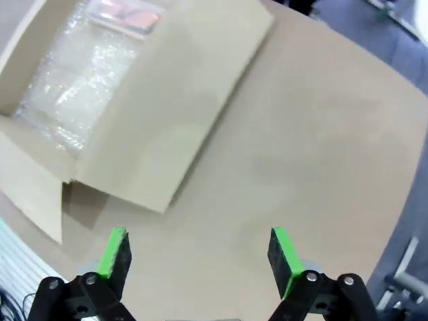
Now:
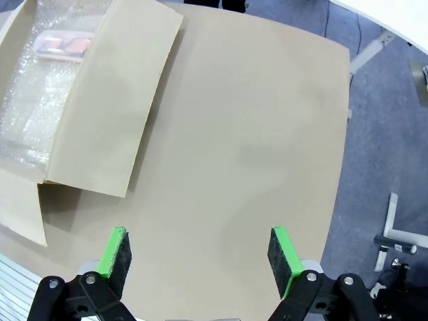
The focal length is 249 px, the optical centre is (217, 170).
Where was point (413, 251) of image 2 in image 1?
[418, 301]
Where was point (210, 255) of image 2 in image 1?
[243, 291]
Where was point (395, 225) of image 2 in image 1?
[408, 269]
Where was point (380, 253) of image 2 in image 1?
[386, 292]
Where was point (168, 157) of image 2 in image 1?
[224, 177]
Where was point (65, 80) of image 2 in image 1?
[118, 57]
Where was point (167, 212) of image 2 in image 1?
[209, 238]
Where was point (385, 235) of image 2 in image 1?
[396, 276]
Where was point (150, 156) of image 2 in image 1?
[204, 171]
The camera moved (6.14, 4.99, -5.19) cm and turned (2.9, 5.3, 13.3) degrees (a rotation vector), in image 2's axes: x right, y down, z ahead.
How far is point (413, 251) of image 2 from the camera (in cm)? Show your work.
In image 1: (418, 301)
Lens distortion: too large to triangulate
Depth ~ 91.5 cm
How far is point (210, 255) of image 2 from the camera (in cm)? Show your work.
In image 1: (243, 291)
Lens distortion: too large to triangulate
Depth ~ 38.8 cm
